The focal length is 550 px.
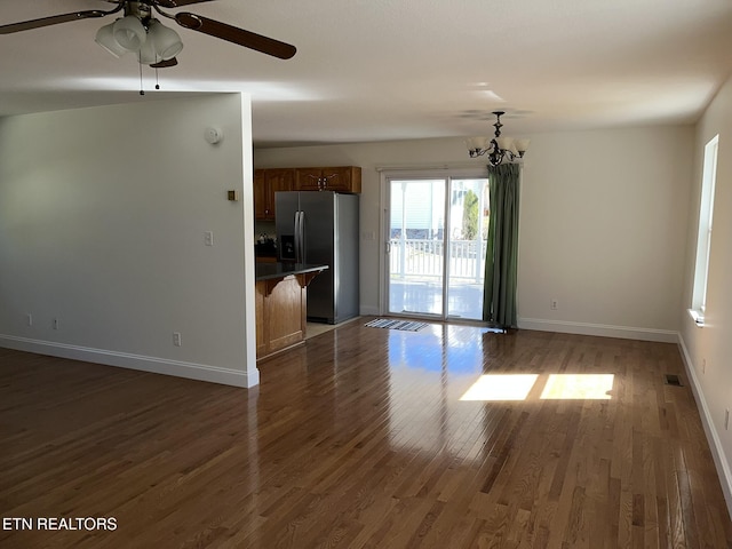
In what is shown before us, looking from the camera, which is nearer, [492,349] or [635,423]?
[635,423]

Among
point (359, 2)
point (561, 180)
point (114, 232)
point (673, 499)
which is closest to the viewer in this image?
point (359, 2)

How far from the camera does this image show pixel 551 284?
6.64 meters

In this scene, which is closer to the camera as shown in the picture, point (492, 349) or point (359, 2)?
point (359, 2)

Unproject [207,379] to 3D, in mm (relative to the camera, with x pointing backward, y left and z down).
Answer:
(-4695, 1344, 888)

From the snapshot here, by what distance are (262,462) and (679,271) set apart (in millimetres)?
5060

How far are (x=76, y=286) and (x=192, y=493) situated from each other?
129 inches

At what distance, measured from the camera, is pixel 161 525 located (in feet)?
8.23

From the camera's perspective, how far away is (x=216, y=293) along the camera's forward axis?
15.1ft

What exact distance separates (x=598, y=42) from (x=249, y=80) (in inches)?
87.9

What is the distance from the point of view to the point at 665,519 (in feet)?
8.43

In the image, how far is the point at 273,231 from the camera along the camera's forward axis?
819cm

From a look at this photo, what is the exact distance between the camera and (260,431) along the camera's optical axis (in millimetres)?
3607

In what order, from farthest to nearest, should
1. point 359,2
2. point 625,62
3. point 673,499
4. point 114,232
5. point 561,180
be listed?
point 561,180, point 114,232, point 625,62, point 673,499, point 359,2

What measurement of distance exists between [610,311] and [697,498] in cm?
386

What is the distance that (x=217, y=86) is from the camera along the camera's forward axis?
405cm

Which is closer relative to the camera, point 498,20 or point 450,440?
point 498,20

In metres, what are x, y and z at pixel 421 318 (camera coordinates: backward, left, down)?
(-7.46, -0.75, 0.59)

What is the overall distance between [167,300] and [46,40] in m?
2.41

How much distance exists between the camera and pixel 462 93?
416 centimetres

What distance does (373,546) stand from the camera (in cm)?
236

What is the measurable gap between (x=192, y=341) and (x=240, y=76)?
2272 mm

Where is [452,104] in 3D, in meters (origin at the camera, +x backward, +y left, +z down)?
(-4.63, -0.72, -1.42)
